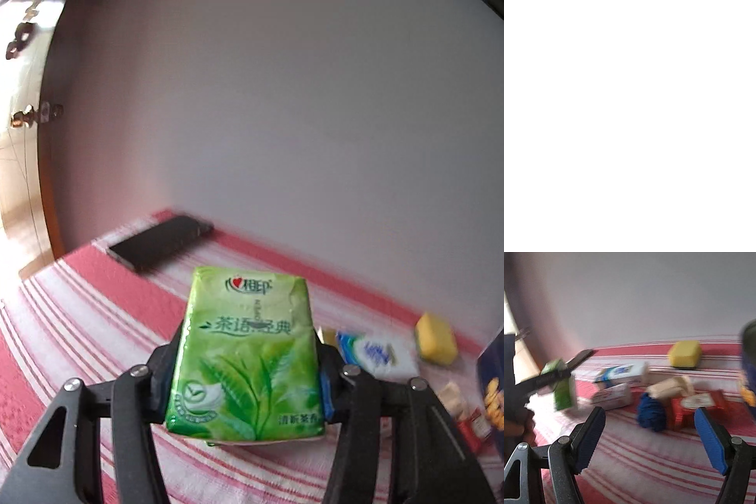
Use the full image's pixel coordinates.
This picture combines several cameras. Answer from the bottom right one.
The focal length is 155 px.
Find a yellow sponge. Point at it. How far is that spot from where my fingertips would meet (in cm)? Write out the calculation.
Where the fingertips would meet: at (648, 410), depth ~ 12.9 cm
Yellow sponge: at (685, 353), depth ~ 30.1 cm
Forward = object depth - fingertip depth = 30.1 - 12.9 = 17.2 cm
Right of the fingertips ~ 7.5 cm
Down from the fingertips ~ -6.4 cm
Straight-line distance = sqrt(forward**2 + right**2 + down**2) = sqrt(17.2**2 + 7.5**2 + (-6.4)**2) = 19.8 cm
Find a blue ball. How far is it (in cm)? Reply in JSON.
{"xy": [651, 414], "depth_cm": 19.5}
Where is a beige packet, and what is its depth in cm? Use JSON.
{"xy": [670, 387], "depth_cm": 22.9}
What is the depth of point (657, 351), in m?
0.409
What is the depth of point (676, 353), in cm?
31.3
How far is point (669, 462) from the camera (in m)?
0.152
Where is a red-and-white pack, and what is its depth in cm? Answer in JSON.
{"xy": [612, 396], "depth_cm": 24.8}
